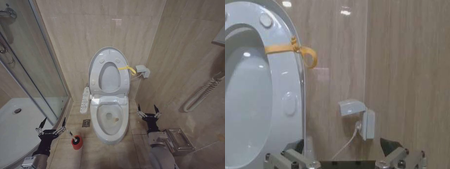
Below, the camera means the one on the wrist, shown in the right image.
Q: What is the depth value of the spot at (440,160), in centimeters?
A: 37.5
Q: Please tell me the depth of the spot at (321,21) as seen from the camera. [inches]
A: 32.5
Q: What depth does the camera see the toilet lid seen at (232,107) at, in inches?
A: 18.6
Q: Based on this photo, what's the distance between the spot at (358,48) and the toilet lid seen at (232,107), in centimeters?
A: 59.4
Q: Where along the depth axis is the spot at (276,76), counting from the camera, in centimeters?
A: 43.1
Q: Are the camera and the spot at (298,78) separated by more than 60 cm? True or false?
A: False.
